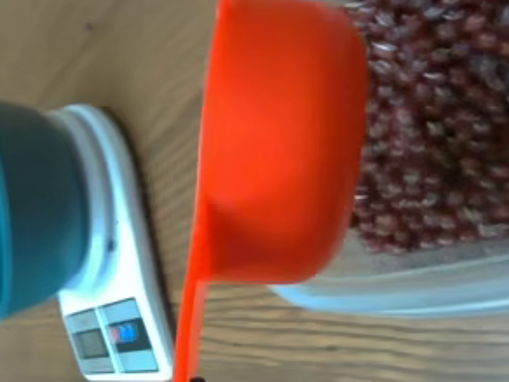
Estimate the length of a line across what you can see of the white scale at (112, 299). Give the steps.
Physical size ≈ 21.1 cm
Opposite edges: (68, 107), (130, 381)
Size in pixels = √((130 - 68)² + (381 - 107)²) = 281 px
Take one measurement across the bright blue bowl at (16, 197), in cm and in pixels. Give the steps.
Physical size ≈ 13.6 cm
Opposite edges: (0, 103), (33, 305)
Size in pixels = √((33 - 0)² + (305 - 103)²) = 205 px
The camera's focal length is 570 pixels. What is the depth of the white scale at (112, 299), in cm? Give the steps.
Depth = focal length × physical size / size in pixels = 570 × 21.1 / 281 = 42.8 cm
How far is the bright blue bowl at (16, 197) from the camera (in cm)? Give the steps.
Depth = focal length × physical size / size in pixels = 570 × 13.6 / 205 = 37.8 cm
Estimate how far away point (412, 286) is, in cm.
15.2
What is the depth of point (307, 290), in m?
0.187
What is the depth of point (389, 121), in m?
0.194
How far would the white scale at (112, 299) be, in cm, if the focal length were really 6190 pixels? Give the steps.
Depth = focal length × physical size / size in pixels = 6190 × 21.1 / 281 = 464.8 cm
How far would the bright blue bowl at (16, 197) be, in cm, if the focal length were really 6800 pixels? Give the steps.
Depth = focal length × physical size / size in pixels = 6800 × 13.6 / 205 = 451.1 cm
